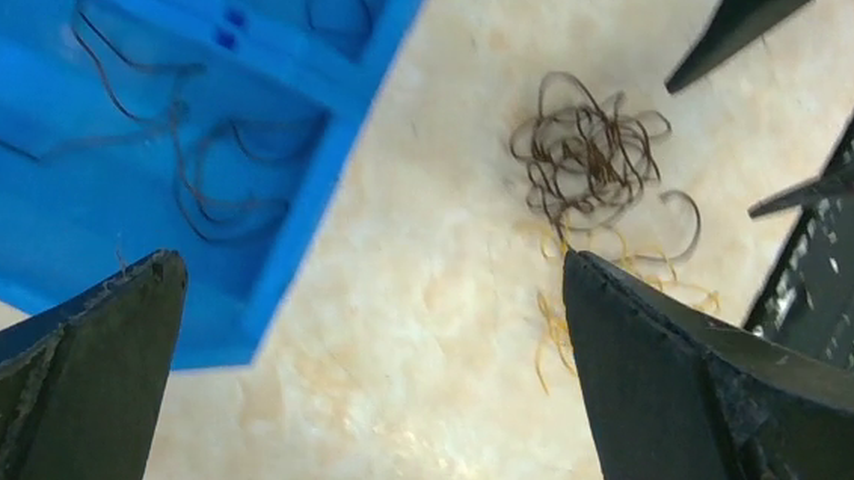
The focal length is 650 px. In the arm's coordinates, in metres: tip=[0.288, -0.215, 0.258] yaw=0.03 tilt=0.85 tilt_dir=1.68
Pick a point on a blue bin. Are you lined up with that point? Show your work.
Blue bin: pixel (74, 100)
Where the gripper would land if it went straight down: (406, 209)
Gap right in the picture ≈ -0.198 m
Gap up in the picture ≈ 0.065 m
Picture right, in the arm's axes = (cos(yaw), sin(yaw)) = (cos(0.03), sin(0.03)) = (1.000, 0.030)
Picture up, in the arm's axes = (-sin(yaw), cos(yaw)) = (-0.030, 1.000)
Move = gap right × picture right + gap up × picture up = -0.198 × (1.000, 0.030) + 0.065 × (-0.030, 1.000) = (-0.200, 0.059) m
Goal = tip + move = (0.288, -0.215) + (-0.200, 0.059) = (0.088, -0.156) m
Distance to move = √((-0.200)² + 0.059²) = 0.209 m
Lined up (within 0.02 m)? 0.209 ≥ 0.02, so no
